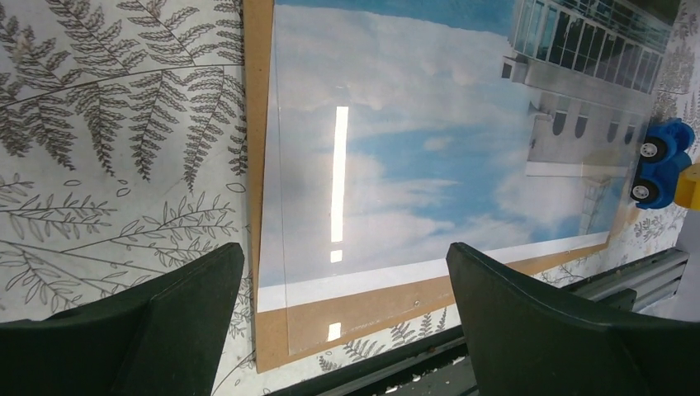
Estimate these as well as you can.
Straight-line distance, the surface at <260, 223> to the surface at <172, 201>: 4.1cm.
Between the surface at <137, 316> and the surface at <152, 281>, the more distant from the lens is the surface at <152, 281>.
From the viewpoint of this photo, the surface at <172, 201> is 15.5cm away.
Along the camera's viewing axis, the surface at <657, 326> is 4.9cm out.
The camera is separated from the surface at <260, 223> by 17.8cm.
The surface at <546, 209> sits 31.0cm from the camera.
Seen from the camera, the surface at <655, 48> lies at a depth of 33.9cm.
